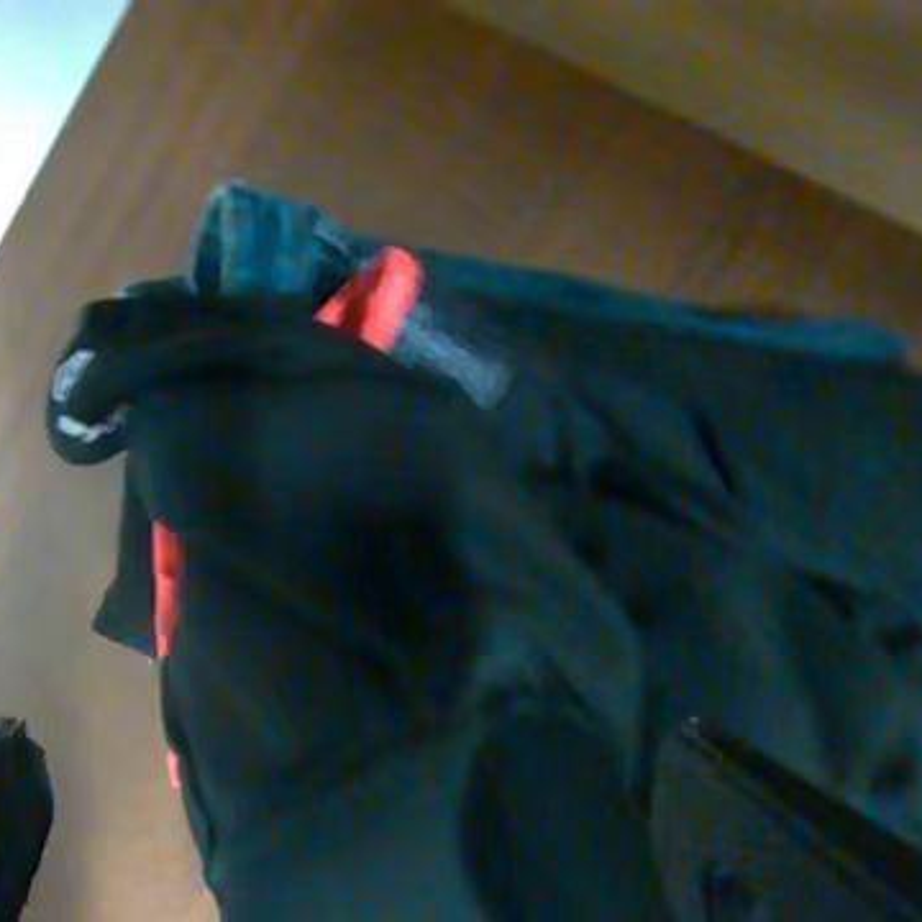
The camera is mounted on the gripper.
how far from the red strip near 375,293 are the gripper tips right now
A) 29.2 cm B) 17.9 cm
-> B
